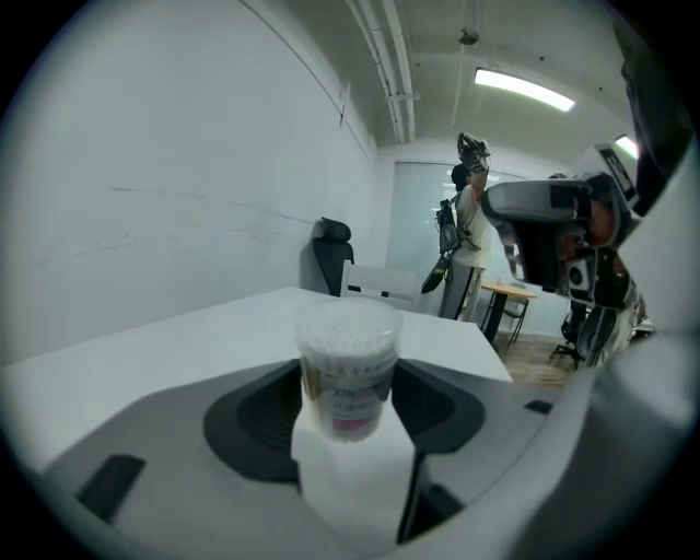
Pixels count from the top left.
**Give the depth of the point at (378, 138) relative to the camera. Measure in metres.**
2.13 meters

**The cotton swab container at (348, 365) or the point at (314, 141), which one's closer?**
the cotton swab container at (348, 365)

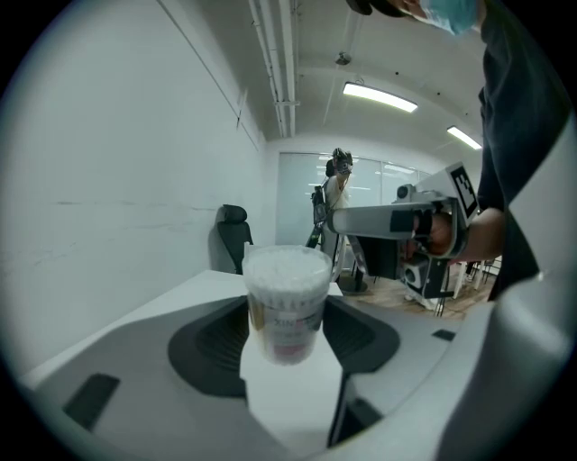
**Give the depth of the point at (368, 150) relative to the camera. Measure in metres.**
2.30 meters

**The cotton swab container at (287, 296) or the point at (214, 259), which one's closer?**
the cotton swab container at (287, 296)

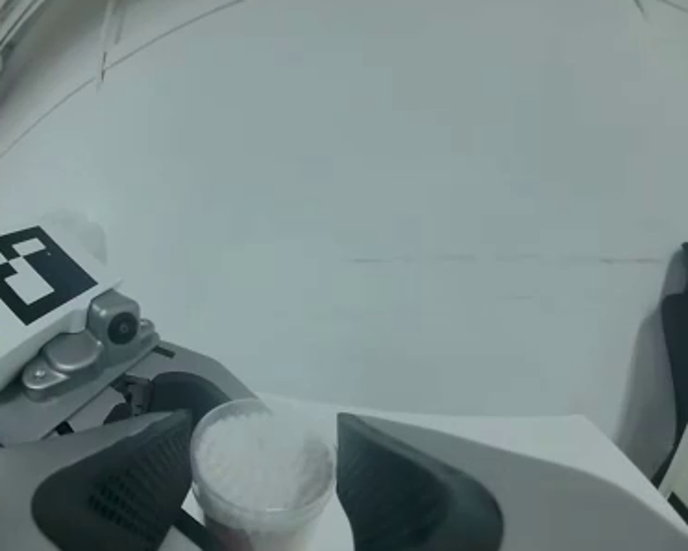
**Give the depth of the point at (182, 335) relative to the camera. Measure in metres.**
0.90 meters

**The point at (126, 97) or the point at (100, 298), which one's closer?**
the point at (100, 298)

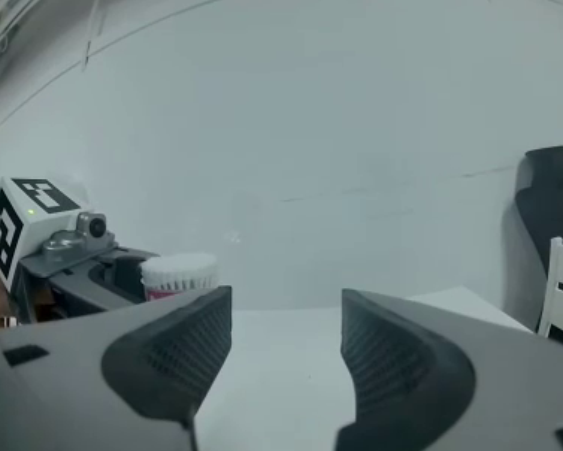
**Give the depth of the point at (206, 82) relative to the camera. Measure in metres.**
0.83 meters

